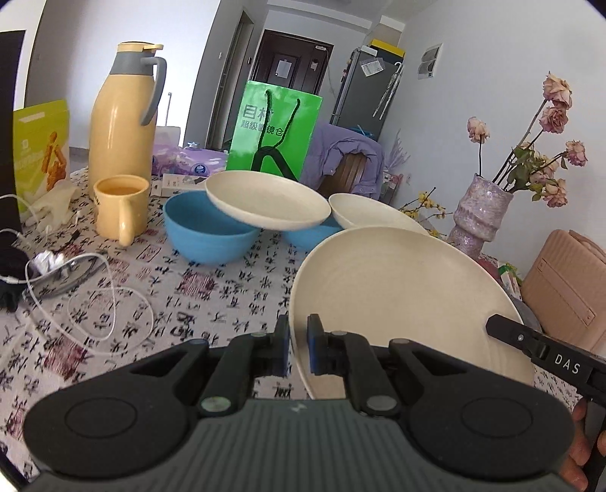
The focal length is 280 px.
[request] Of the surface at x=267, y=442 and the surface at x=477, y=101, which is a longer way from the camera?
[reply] surface at x=477, y=101
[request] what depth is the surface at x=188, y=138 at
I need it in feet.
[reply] 8.7
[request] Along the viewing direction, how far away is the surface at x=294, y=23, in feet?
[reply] 11.5
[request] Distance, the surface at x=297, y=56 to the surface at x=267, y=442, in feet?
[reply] 16.5
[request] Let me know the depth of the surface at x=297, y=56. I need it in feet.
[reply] 12.7
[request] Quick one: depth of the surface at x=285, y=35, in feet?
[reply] 12.0
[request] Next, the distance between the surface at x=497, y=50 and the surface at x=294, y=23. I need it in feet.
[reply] 12.7
